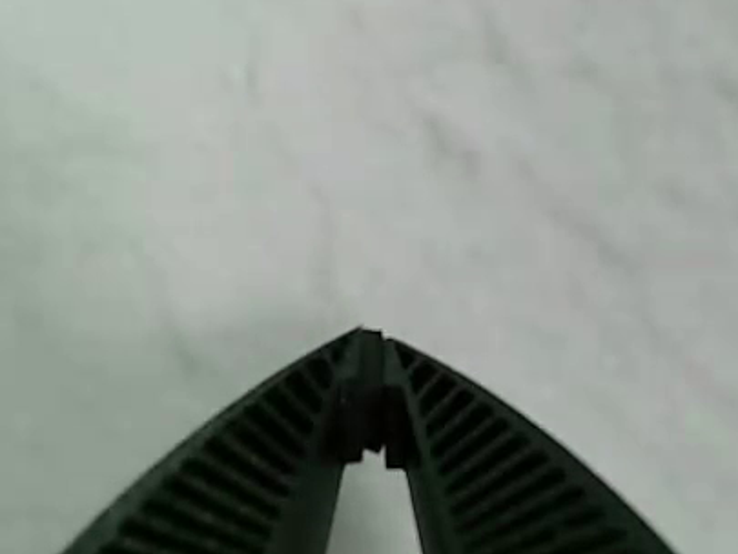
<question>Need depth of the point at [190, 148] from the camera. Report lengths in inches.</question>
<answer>~6.4 in.</answer>
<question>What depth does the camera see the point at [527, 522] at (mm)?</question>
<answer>~90 mm.</answer>
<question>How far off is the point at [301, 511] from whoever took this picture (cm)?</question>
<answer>~9.5 cm.</answer>
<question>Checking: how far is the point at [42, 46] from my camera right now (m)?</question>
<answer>~0.172 m.</answer>
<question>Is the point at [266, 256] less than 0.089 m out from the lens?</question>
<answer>Nope.</answer>
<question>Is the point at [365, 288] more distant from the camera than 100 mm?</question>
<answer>Yep.</answer>
